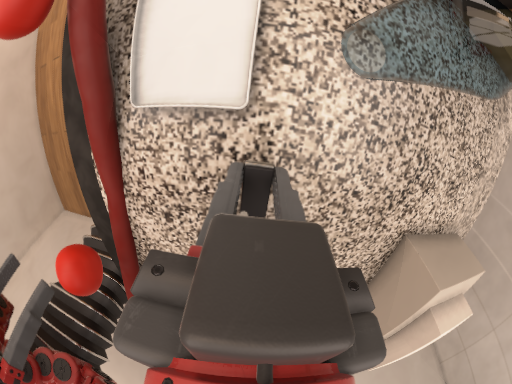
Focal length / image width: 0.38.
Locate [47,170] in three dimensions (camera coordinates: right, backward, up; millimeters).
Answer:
(-2483, -1332, 256)

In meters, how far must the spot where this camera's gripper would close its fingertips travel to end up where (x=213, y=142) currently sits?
0.07

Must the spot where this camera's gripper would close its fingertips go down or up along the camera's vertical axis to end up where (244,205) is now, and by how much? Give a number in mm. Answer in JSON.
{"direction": "down", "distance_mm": 28}

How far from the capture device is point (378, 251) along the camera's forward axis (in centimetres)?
29.3

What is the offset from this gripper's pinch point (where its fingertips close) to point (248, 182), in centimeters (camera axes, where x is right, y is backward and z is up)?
(-0.8, 1.1, -0.9)

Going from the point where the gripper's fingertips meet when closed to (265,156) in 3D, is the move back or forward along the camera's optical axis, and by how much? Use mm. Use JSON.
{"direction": "forward", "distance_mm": 42}

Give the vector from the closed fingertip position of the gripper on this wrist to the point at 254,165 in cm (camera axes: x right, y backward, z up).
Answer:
(-0.3, 1.0, 0.5)

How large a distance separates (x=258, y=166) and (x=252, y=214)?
1.80 inches

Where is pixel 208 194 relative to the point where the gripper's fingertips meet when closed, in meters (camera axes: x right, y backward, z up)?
(-0.061, -0.070, -0.019)

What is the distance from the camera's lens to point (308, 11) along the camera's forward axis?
12.6 centimetres

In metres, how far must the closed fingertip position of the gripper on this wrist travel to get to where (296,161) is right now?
0.07

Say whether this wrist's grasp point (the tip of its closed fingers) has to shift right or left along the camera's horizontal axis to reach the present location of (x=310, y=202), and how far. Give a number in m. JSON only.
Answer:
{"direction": "right", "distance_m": 0.067}

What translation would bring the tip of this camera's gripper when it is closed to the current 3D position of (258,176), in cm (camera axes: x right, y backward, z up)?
(0.0, 1.4, -0.4)

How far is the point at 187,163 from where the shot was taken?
21.6 centimetres

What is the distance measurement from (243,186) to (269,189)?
0.02 m

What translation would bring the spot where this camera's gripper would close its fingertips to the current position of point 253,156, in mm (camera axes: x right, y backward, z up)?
(-5, -43, 23)

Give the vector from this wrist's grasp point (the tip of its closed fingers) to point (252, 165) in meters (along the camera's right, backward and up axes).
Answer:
(-0.005, 0.010, 0.005)

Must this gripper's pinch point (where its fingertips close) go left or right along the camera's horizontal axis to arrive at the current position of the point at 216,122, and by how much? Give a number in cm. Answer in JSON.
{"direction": "left", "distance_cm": 4.3}

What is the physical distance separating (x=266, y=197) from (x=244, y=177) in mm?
26

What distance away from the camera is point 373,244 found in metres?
0.28
